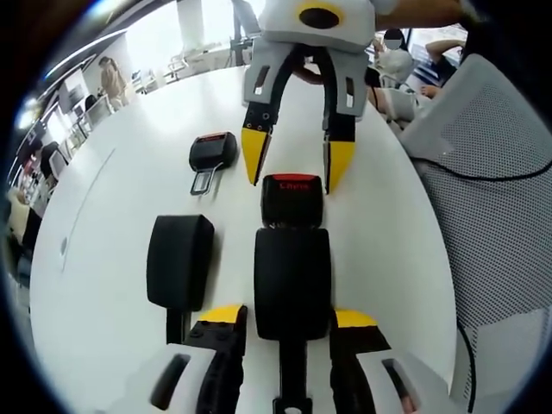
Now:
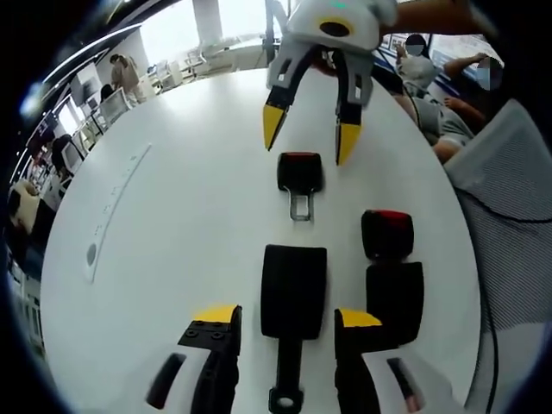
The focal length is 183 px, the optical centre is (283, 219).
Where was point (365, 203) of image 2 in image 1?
hidden
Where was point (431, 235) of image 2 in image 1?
[368, 206]
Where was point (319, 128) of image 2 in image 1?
hidden
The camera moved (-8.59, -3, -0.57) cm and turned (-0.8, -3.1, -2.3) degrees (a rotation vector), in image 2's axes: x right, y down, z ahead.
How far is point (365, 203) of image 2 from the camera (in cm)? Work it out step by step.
In image 1: hidden, so can't triangulate
Depth by eye ≈ 19.1 cm
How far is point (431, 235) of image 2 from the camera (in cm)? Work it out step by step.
In image 1: (368, 206)
Lens distortion: too large to triangulate
Depth by eye ≈ 16.8 cm
